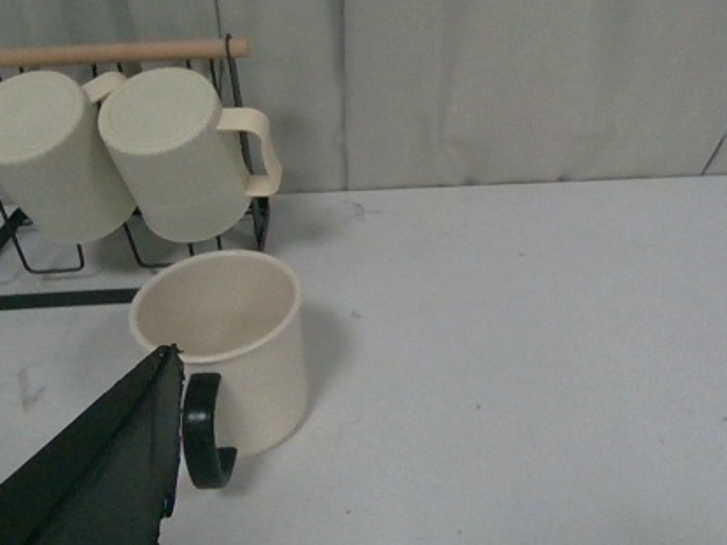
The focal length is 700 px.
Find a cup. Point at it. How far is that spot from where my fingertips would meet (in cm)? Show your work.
Where the fingertips would meet: at (437, 349), depth ≈ 10.0 cm
Cup: at (232, 333), depth ≈ 45.0 cm
Ahead = object depth - fingertip depth = 45.0 - 10.0 = 35.0 cm
Right of the fingertips ≈ -10.5 cm
Down from the fingertips ≈ 6.9 cm
Total distance = √(ahead² + right² + down²) = √(35.0² + (-10.5)² + 6.9²) = 37.2 cm
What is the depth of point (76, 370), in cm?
46.1
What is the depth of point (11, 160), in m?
0.414
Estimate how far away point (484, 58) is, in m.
0.568
